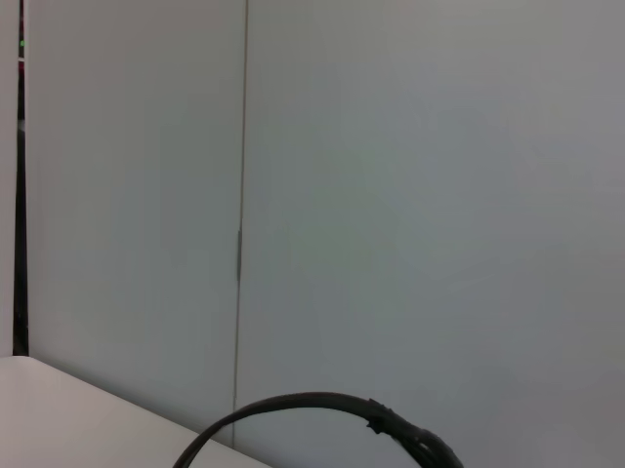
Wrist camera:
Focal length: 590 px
1. Find the distance between the spot at pixel (275, 52) and the camera.
A: 0.240 m
B: 0.496 m
B
2. Give the depth of the spot at pixel (390, 82) relative to the camera.
A: 0.434 m
B: 0.788 m
C: 1.429 m
A
3. At what distance from the camera does the spot at pixel (537, 115) appear?
A: 0.184 m
B: 0.757 m
C: 0.374 m
C
4. For this image, determine the depth of the spot at pixel (395, 260).
A: 0.274 m
B: 0.171 m
C: 0.106 m
D: 0.440 m
D
5. Compute the depth of the spot at pixel (433, 150) in camera coordinates.
A: 0.705 m
B: 0.146 m
C: 0.417 m
D: 0.246 m
C
